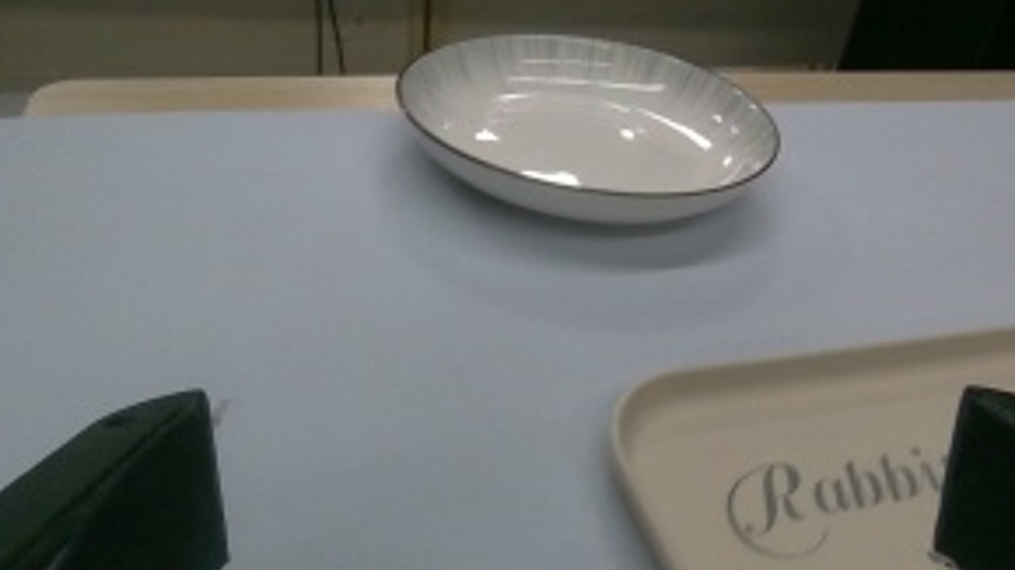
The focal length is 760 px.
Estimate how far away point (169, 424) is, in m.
0.079
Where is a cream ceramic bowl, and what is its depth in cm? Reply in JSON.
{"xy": [582, 127], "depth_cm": 40.1}
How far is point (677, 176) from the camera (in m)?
0.367
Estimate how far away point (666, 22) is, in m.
1.589
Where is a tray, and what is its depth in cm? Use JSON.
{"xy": [778, 459], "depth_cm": 24.0}
